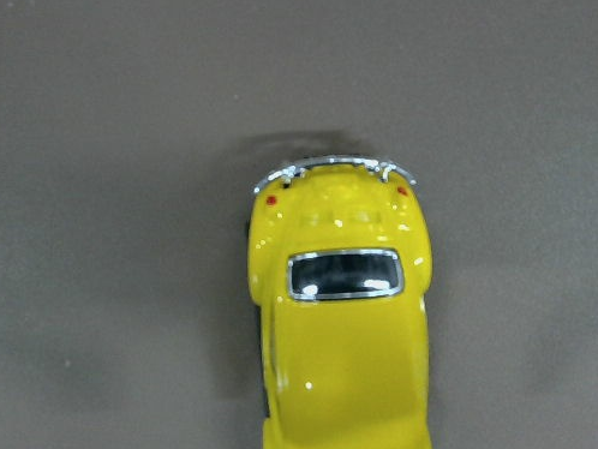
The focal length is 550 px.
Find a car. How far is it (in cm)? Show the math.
Pixel: (340, 262)
Opposite edges: (258, 312), (425, 311)
Size in the image = √((425 − 258)² + (312 − 311)²) = 167 px
True size ≈ 4.0 cm
Distance from the camera = focal length × true size ÷ size in the image = 550 × 4.0 ÷ 167 = 13.2 cm
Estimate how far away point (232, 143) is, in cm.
15.4
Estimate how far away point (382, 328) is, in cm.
12.6
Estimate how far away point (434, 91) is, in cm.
15.2
